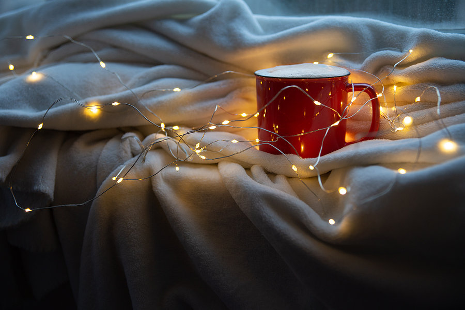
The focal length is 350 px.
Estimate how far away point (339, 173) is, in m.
0.322
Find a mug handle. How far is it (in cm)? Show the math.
Pixel: (373, 106)
Edge pixels: (363, 82), (372, 138)
Apparent size = √((372 - 363)² + (138 - 82)²) = 57 px
True size ≈ 5.6 cm
Depth = focal length × true size / apparent size = 350 × 5.6 / 57 = 34.4 cm
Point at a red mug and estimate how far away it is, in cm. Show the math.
Pixel: (307, 109)
Edge pixels: (258, 111), (378, 105)
Apparent size = √((378 - 258)² + (111 - 105)²) = 120 px
True size ≈ 11.8 cm
Depth = focal length × true size / apparent size = 350 × 11.8 / 120 = 34.4 cm
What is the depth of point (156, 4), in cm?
44.8
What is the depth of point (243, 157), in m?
0.354
